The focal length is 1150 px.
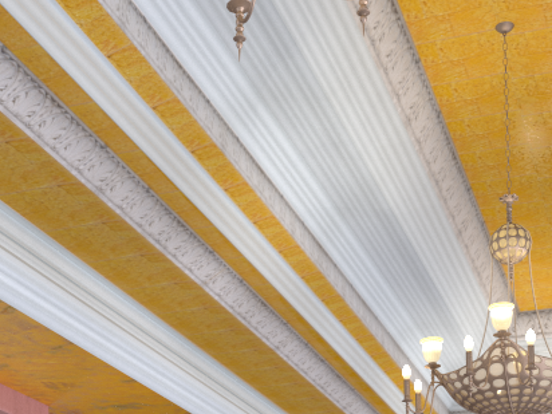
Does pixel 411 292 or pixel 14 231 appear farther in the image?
pixel 411 292

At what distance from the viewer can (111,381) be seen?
20.8 feet

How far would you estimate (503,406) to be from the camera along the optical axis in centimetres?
552

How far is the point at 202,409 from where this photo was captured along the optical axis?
7076 millimetres

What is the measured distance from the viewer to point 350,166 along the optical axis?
676 centimetres

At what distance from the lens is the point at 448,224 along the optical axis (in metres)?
8.16

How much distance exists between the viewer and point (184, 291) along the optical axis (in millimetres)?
6658

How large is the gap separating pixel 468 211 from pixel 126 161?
3.56 m

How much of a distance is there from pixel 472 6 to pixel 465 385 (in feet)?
6.38

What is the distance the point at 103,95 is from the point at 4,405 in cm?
220

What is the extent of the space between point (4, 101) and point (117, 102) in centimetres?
54

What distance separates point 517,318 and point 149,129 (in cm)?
596

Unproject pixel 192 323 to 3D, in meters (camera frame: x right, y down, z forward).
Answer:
(-0.52, 0.70, 7.18)

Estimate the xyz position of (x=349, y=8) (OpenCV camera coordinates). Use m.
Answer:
(0.34, -0.89, 5.90)

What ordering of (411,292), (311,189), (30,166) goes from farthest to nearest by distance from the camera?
(411,292), (311,189), (30,166)

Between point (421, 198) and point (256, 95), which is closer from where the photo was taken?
point (256, 95)

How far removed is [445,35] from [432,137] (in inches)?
36.0

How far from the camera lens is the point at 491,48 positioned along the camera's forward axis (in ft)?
21.8

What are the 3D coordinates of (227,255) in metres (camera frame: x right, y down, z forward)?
(-0.27, 0.26, 6.44)

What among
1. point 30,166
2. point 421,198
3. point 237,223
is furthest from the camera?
point 421,198

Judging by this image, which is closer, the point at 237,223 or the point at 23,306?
the point at 23,306

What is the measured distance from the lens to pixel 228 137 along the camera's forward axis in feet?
19.5

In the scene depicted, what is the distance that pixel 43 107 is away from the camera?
490 centimetres
